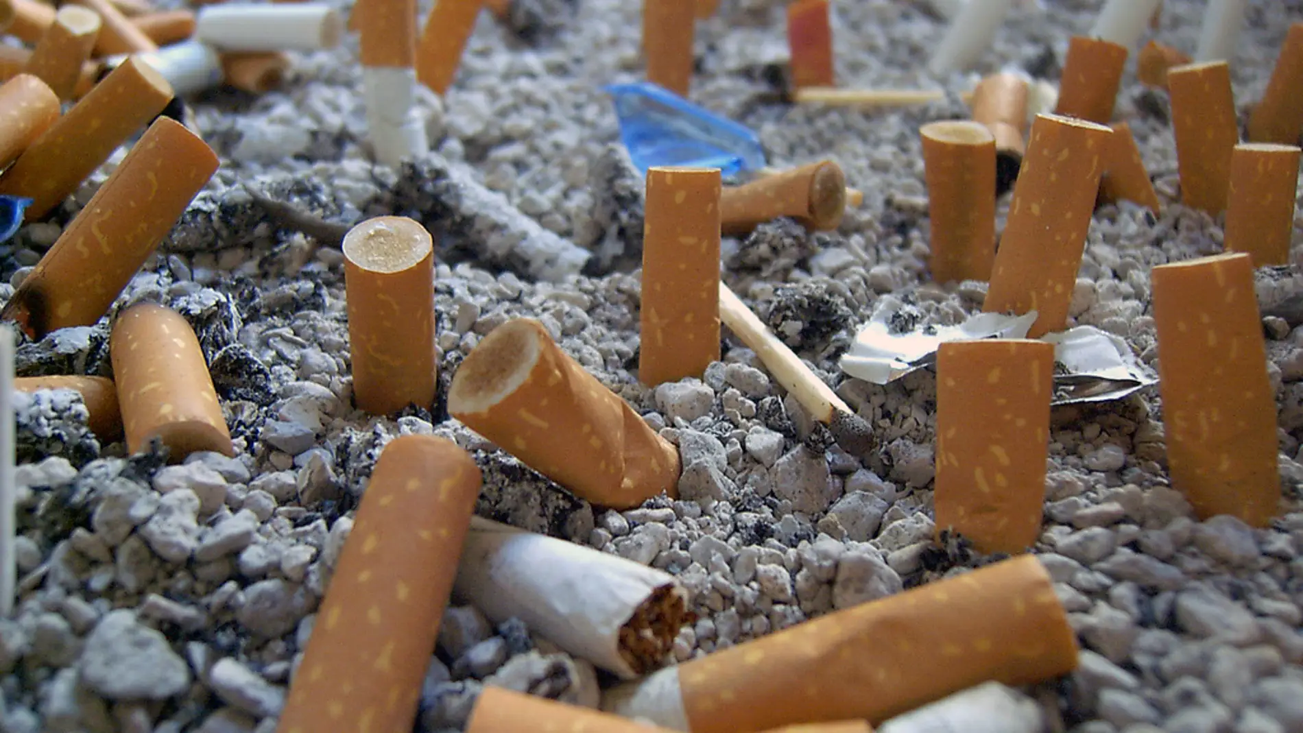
What's the depth to the blue plastic fragment at x=680, y=131 in meters? Roughly is fine. Return JSON. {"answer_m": 0.16}
